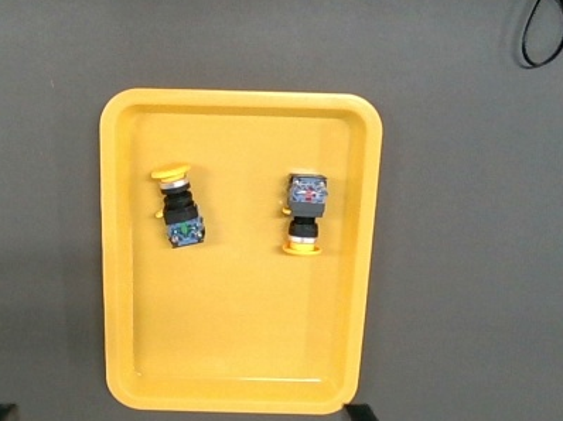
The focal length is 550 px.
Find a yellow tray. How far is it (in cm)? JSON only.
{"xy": [228, 324], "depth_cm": 58.9}
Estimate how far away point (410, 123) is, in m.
0.54
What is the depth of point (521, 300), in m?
0.57
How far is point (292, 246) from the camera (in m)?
0.54
